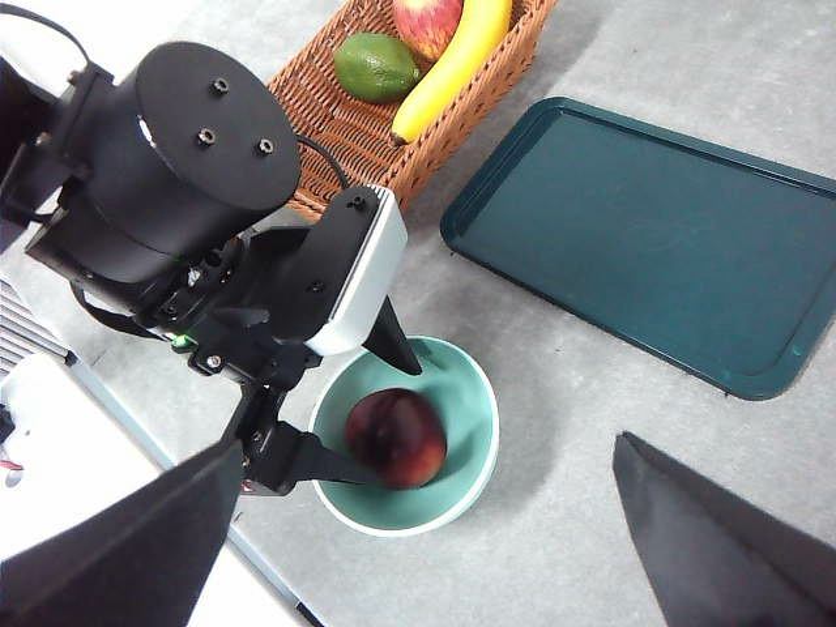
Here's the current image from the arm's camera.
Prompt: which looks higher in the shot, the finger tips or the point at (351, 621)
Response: The finger tips.

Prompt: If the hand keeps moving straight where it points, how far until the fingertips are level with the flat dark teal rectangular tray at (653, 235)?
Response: 29.7 centimetres.

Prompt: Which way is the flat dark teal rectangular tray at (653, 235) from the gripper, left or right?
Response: Right.

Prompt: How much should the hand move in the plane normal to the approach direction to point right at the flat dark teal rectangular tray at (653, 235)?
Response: Right by 15.6 centimetres / down by 2.7 centimetres.

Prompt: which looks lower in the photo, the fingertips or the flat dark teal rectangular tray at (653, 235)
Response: The fingertips.

